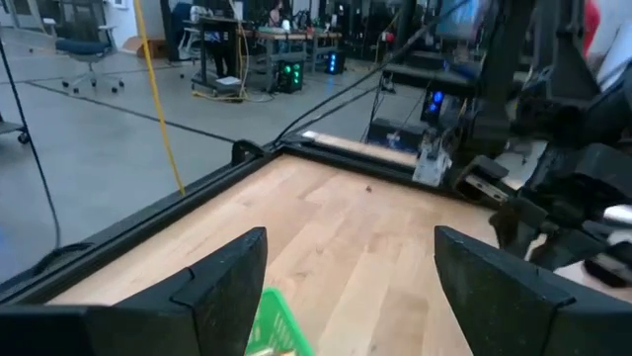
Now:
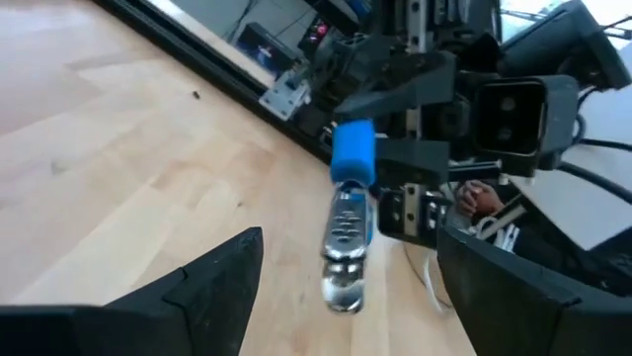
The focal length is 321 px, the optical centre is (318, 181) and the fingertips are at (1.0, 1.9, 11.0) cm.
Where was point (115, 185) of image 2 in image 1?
[347, 256]
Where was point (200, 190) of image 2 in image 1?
[397, 248]
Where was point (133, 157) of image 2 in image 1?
[350, 237]
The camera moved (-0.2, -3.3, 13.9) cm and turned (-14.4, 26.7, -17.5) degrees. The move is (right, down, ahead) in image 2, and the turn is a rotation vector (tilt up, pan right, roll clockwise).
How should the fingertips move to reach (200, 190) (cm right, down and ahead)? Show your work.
Match in image 1: (397, 248)
Lens distortion: small
Without the rotation = (397, 248) rotated by (14.4, -26.7, 17.5) degrees = (235, 163)
Shift in x = 235 - 200 = 35 px
Pixels from centre = 235 - 318 = -83 px
Depth = (focal length * move right - pixels from centre * move ahead) / shift = (321 * (-0.2) - (-83) * 13.9) / 35 = (-64.2 - (-1153.7)) / 35 = 1089.5 / 35 = 31.1 cm
Right of the camera = (x - centre x) * depth / focal length = (200 - 318) * 31.1 / 321 = -11.4 cm
Down from the camera = (y - centre y) * depth / focal length = (190 - 181) * 31.1 / 321 = 0.9 cm
Offset = (right, down, depth) - fingertips = (-11.4, 0.9, 31.1) - (1.0, 1.9, 11.0) = (-12.4, -1.0, 20.1) cm
If I closed now, would that point be between the fingertips? no
